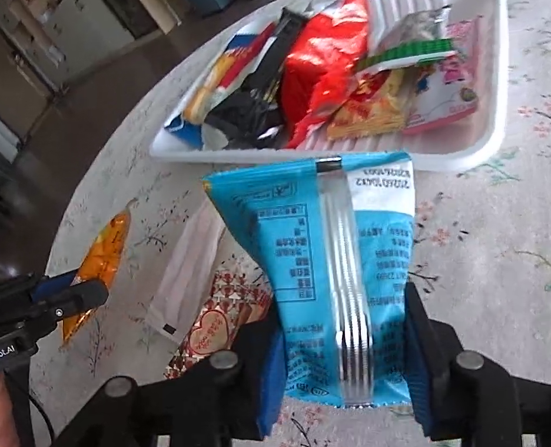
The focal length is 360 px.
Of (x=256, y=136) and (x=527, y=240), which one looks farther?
(x=256, y=136)

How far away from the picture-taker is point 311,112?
199 mm

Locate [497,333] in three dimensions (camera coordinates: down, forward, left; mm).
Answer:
(46, 119, -86)

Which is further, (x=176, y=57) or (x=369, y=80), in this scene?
(x=176, y=57)

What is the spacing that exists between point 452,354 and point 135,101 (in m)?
2.308

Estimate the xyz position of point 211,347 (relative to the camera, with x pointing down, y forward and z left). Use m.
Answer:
(0.062, 0.172, 0.034)

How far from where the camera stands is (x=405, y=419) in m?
0.122

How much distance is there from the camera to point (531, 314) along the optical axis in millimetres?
114

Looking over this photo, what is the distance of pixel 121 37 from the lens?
2865 millimetres

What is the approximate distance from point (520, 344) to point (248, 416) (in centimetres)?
10.9

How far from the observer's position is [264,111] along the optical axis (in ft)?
0.748

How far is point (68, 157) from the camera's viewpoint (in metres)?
2.289

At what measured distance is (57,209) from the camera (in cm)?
190.3

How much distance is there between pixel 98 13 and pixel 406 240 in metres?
3.636

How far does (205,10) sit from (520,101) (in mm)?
2552

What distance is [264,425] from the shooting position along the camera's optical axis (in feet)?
0.220

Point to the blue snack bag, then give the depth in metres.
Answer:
(326, 253), 0.093 metres
